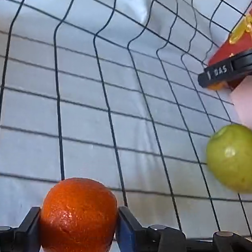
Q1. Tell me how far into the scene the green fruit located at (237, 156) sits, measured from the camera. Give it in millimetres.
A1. Around 259 mm.

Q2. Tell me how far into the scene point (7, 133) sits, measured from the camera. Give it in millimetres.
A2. Around 205 mm.

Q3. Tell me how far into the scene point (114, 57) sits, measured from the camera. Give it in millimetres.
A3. Around 343 mm.

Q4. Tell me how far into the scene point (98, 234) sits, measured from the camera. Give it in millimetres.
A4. Around 123 mm.

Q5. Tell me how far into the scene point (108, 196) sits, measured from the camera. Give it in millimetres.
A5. Around 136 mm.

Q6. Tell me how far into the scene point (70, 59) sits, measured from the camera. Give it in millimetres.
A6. Around 299 mm.

